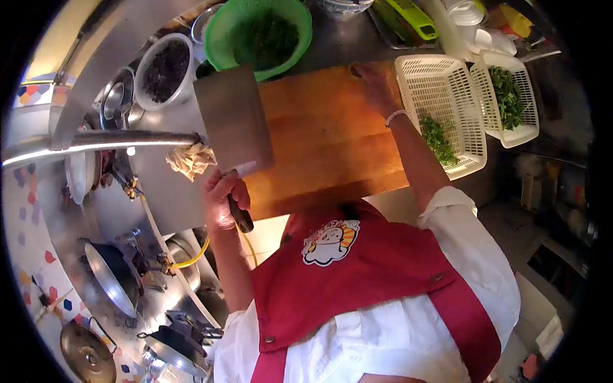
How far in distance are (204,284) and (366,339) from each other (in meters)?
1.108

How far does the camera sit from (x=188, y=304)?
2.537 feet

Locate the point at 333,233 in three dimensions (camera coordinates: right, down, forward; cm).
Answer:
(4.7, 6.7, 28.3)

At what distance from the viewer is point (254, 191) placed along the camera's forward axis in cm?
50.0

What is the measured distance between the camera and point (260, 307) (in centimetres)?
21.6

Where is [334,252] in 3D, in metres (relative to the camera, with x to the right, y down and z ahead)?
(0.044, 0.085, 0.248)

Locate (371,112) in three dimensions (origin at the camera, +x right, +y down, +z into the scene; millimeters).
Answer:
(176, -191, 444)

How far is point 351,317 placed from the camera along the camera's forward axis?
14.1cm

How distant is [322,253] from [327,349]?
13.5cm

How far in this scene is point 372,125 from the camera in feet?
1.476

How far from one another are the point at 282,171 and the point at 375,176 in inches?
9.18

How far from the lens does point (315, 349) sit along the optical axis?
0.135 metres

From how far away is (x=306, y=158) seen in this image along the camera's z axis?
481mm

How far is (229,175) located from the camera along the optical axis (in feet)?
1.020

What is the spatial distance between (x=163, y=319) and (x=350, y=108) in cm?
159.1

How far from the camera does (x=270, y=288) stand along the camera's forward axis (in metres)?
0.239
